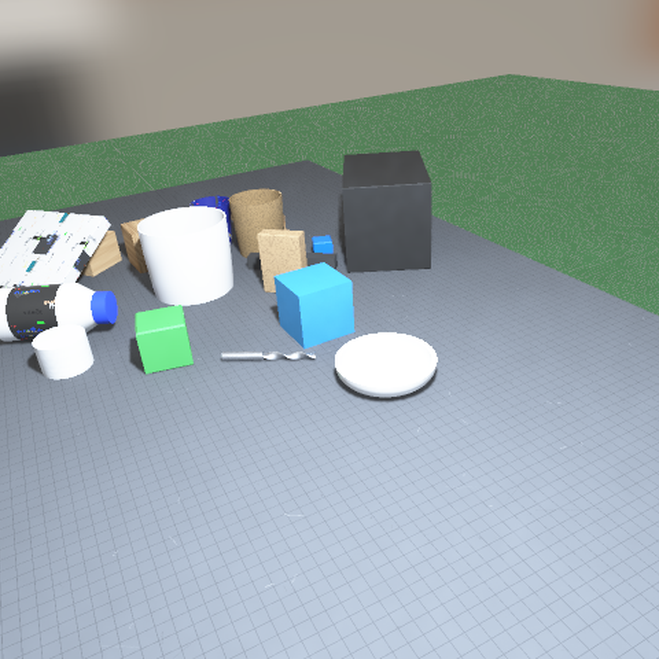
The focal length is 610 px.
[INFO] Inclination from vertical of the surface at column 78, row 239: 61 deg
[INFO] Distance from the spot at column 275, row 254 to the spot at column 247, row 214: 4 inches
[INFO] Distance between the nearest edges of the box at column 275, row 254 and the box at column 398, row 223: 2 inches
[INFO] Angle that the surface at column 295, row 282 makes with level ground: 1 deg
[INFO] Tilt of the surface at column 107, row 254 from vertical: 0 deg
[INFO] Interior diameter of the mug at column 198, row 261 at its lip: 3 inches
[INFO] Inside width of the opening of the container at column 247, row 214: 2 inches
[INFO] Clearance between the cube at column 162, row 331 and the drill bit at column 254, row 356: 1 inch
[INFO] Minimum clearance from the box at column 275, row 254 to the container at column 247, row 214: 3 inches
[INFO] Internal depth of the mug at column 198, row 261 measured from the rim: 3 inches
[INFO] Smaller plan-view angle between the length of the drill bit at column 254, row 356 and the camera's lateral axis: 5 deg
